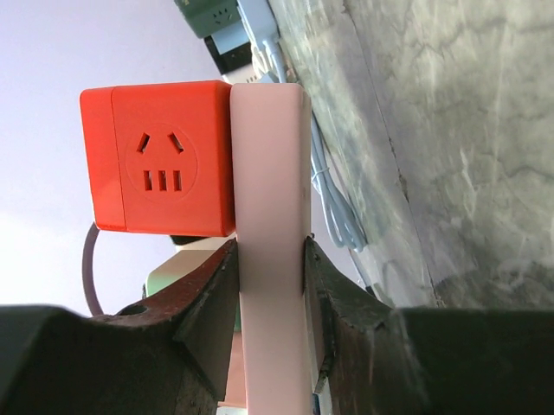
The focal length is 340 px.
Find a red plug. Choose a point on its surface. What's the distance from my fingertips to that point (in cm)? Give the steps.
Where the fingertips would meet: at (271, 248), depth ≈ 14.9 cm
Red plug: at (158, 138), depth ≈ 10.4 cm
Ahead = object depth − fingertip depth = 10.4 − 14.9 = -4.5 cm
Right of the fingertips ≈ -3.3 cm
Down from the fingertips ≈ -3.9 cm
Total distance = √(ahead² + right² + down²) = √((-4.5)² + (-3.3)² + (-3.9)²) = 6.8 cm
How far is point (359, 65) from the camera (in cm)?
12.6
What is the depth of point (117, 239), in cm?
69.2
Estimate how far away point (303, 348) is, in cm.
12.6
